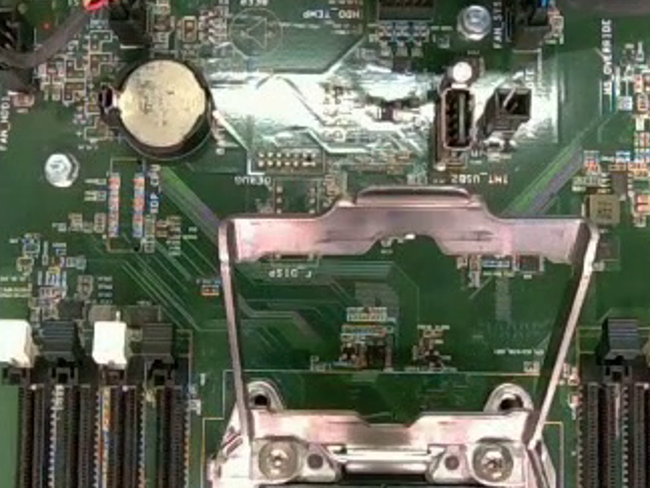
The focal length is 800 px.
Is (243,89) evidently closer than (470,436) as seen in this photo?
No

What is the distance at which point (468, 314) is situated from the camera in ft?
0.585

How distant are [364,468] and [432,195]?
71 millimetres

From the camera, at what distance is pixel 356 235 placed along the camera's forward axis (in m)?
0.130

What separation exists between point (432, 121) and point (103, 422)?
0.329 ft

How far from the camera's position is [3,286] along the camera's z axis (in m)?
0.180

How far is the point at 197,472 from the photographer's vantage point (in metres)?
0.172

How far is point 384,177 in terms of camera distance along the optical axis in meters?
0.184

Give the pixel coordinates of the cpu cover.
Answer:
(406, 235)

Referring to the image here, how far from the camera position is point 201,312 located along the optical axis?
17.9cm

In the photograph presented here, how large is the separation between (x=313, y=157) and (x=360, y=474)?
0.236 ft

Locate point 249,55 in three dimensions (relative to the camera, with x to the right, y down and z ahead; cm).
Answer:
(-1.7, -4.3, 18.9)

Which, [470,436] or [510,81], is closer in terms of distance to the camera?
[470,436]

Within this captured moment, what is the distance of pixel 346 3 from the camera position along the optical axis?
0.191 metres

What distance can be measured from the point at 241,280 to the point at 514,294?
6.2 cm

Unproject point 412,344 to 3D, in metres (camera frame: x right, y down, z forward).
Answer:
(0.020, 0.023, 0.177)

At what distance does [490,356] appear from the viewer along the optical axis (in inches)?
6.96
